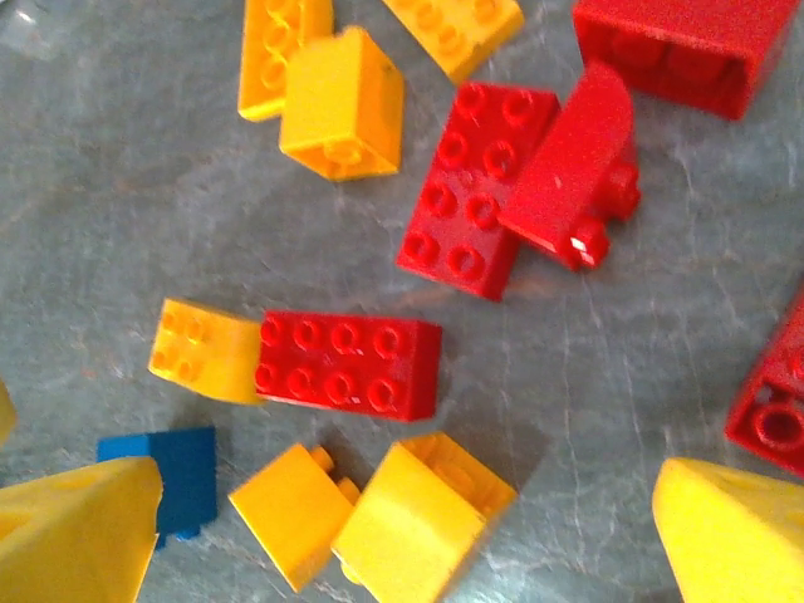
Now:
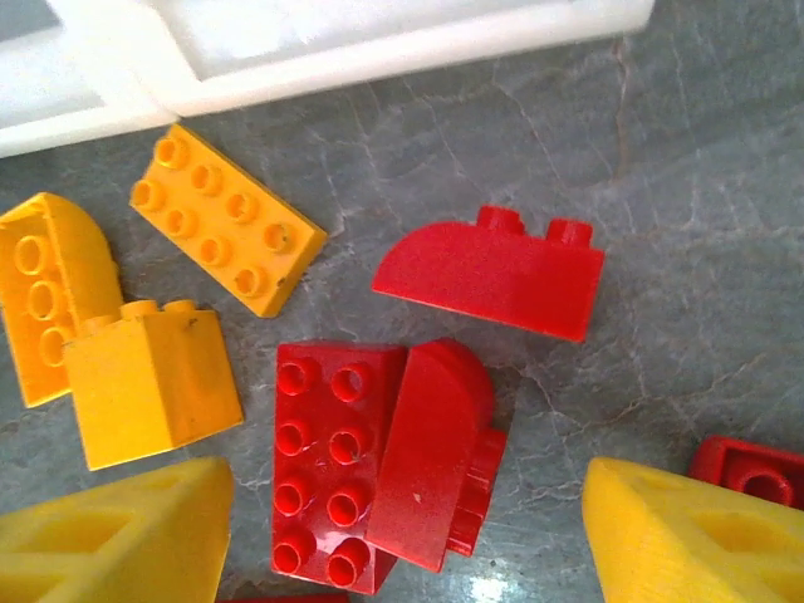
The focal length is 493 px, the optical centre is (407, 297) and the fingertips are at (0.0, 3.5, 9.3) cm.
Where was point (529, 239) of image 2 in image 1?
out of view
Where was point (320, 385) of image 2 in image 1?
[491, 110]
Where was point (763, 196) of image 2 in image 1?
out of view
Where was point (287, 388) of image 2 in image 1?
[462, 109]
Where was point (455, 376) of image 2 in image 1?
[624, 81]
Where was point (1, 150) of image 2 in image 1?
out of view
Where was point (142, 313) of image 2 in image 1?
[363, 33]
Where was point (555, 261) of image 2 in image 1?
out of view
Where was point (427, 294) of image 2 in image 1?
[631, 14]
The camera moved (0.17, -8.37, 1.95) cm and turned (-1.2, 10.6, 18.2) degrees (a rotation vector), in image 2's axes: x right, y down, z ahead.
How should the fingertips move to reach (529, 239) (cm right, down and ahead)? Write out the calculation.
Same point in image 1: out of view, so can't triangulate
Estimated depth ≈ 10.2 cm
Right of the camera = (x − centre x) × depth / focal length = (529 − 407) × 10.2 / 493 = 2.5 cm
Down from the camera = (y − centre y) × depth / focal length = (239 − 297) × 10.2 / 493 = -1.2 cm
From the fingertips = (right, down, depth) − fingertips = (2.5, -1.2, 10.2) − (0.0, 3.5, 9.3) = (2.5, -4.7, 0.9) cm
Between the fingers? no
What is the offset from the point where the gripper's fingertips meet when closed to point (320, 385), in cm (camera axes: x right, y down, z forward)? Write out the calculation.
Same point in image 1: (491, 110)
Lens distortion: small
Corrected for the turn = (491, 110) rotated by (1.2, -10.6, -18.2) degrees = (336, 96)
Disparity in y = 96 − 385 = -289 px
Pixels from centre = 96 − 297 = -201 px
Depth = (focal length × move down − pixels from centre × move ahead) / disparity = (493 × (-8.37) − (-201) × 1.95) / (-289) = (-4126.41 − (-391.95)) / (-289) = -3734.46 / (-289) = 12.9 cm
Right of the camera = (x − centre x) × depth / focal length = (320 − 407) × 12.9 / 493 = -2.3 cm
Down from the camera = (y − centre y) × depth / focal length = (385 − 297) × 12.9 / 493 = 2.3 cm
From the fingertips = (right, down, depth) − fingertips = (-2.3, 2.3, 12.9) − (0.0, 3.5, 9.3) = (-2.3, -1.2, 3.6) cm
Between the fingers? no
